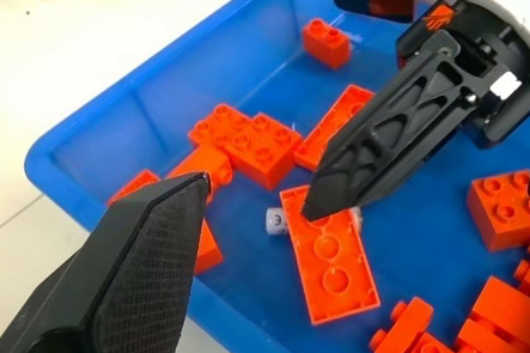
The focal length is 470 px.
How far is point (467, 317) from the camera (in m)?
0.19
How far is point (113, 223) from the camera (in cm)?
7.3
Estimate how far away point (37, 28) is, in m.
0.36
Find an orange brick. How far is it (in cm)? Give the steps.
Location: (334, 271)
Edges: (296, 258), (360, 242)
Span in pixels = √((360 − 296)² + (258 − 242)²) = 66 px
Actual span ≈ 2.7 cm
Distance from the camera = focal length × actual span ÷ span in pixels = 470 × 2.7 ÷ 66 = 19.2 cm
